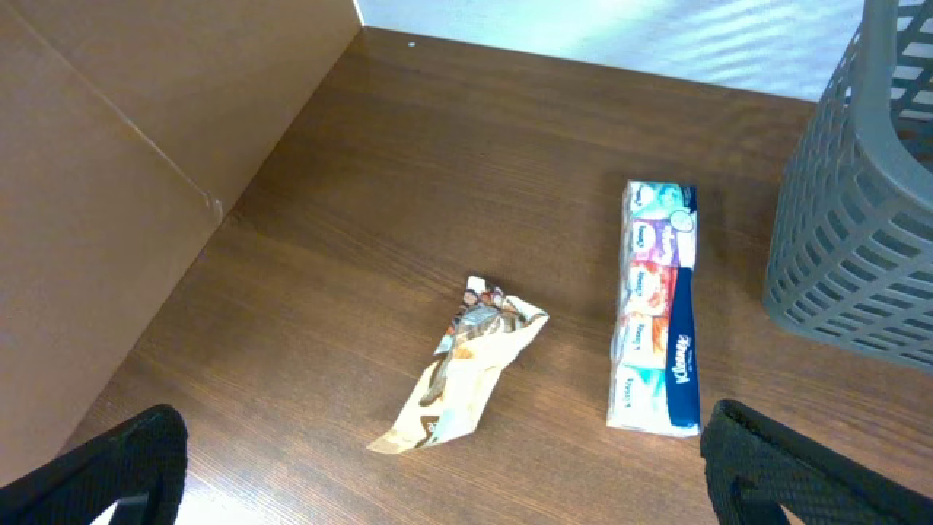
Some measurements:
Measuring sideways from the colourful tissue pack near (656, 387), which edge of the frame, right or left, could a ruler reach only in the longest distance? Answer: Left.
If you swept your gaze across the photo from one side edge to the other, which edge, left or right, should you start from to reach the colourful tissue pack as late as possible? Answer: Left.
